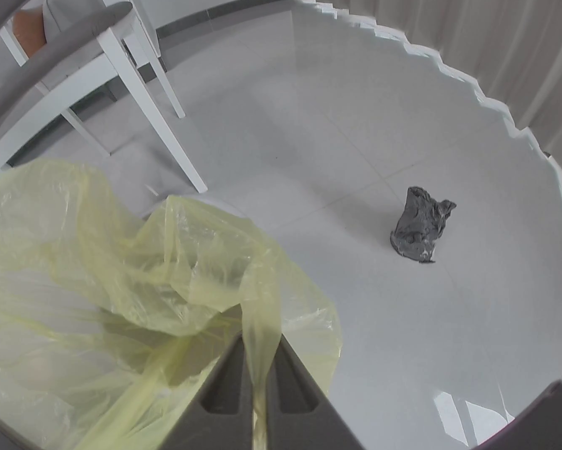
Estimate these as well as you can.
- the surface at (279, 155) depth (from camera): 23 in.
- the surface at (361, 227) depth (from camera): 19 in.
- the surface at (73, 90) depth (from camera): 8 in.
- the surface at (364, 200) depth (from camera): 20 in.
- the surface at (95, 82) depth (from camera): 9 in.
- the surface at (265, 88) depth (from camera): 28 in.
